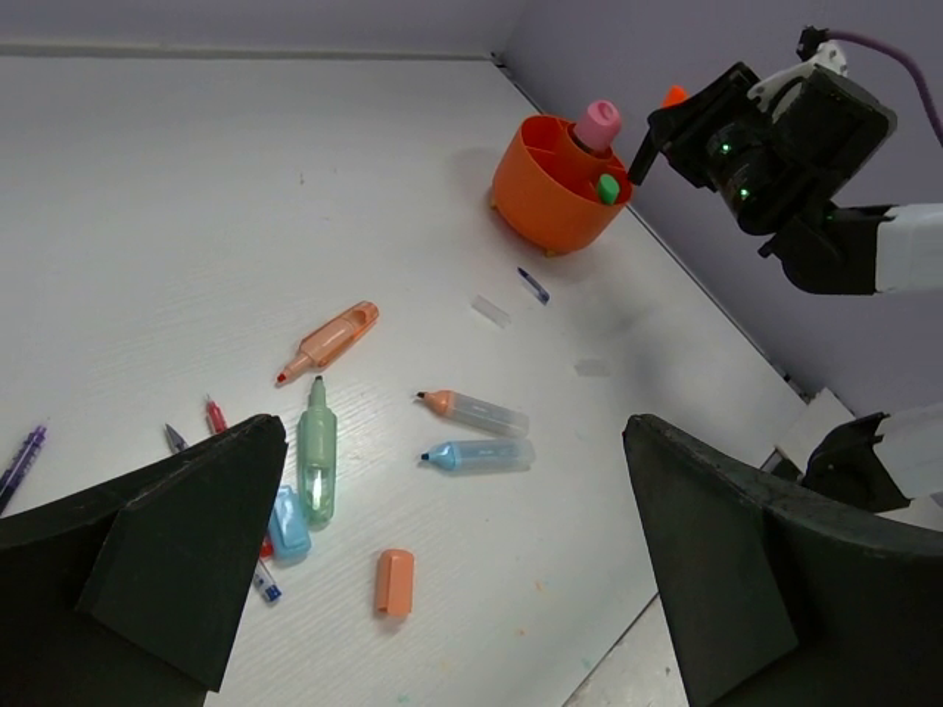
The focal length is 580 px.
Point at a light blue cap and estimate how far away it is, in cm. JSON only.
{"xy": [291, 523], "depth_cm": 36.7}
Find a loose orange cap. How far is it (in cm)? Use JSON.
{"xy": [392, 581], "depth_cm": 37.5}
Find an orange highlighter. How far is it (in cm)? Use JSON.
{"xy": [327, 339], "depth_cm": 46.0}
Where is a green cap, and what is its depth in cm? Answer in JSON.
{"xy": [610, 187], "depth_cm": 59.7}
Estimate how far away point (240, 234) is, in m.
0.495
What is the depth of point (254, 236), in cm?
50.1
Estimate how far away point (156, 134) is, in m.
0.516
